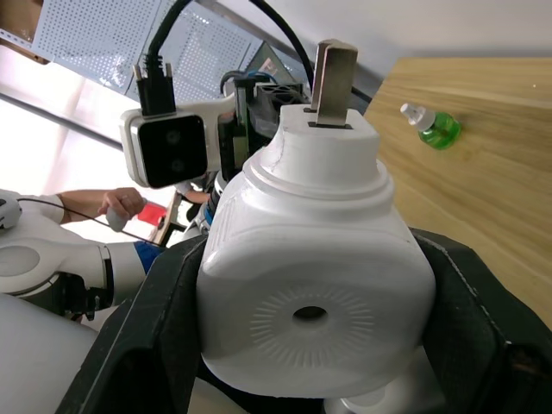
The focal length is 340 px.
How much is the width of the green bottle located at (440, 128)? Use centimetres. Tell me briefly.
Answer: The width of the green bottle located at (440, 128) is 3.6 centimetres.
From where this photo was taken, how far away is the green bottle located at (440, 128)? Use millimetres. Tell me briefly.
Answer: From the viewpoint of this photo, the green bottle located at (440, 128) is 428 millimetres away.
